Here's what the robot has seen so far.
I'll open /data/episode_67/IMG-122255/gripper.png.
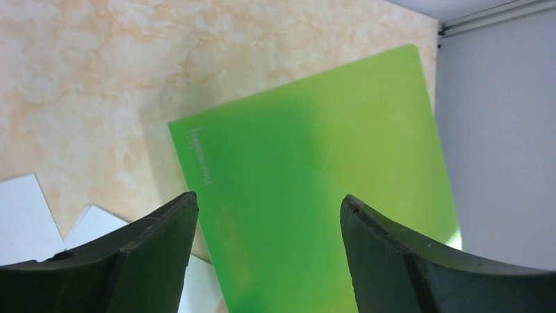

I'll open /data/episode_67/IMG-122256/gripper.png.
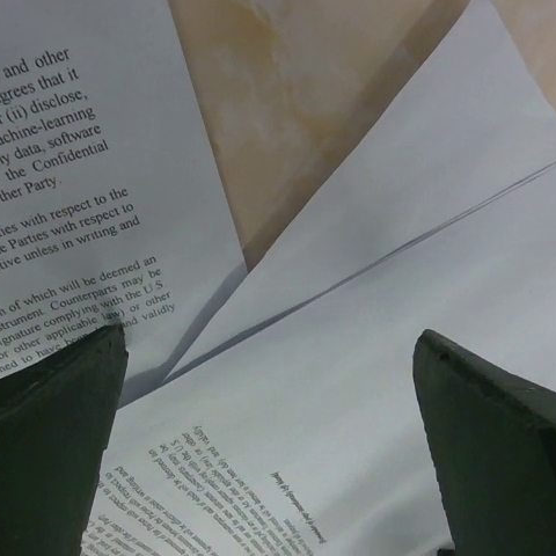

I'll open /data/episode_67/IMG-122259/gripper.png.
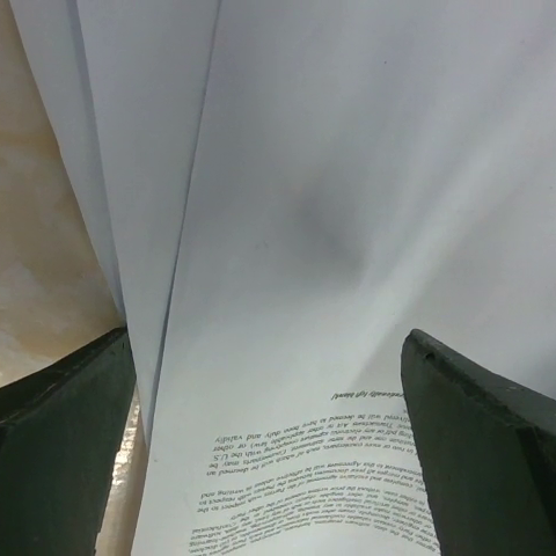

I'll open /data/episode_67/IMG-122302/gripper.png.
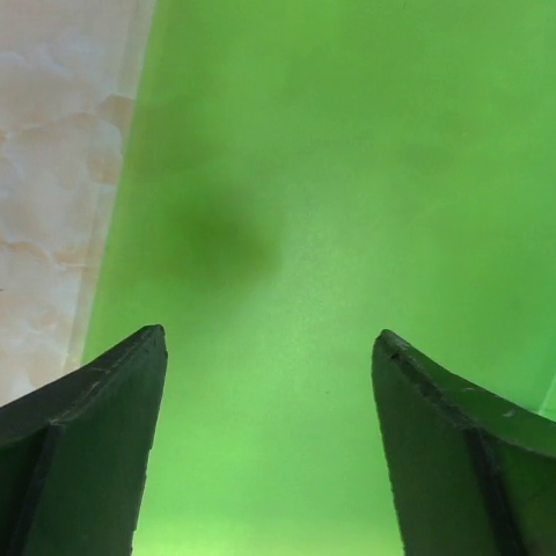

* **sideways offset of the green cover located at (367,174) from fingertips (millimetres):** 41 right
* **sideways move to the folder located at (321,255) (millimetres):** 23 right
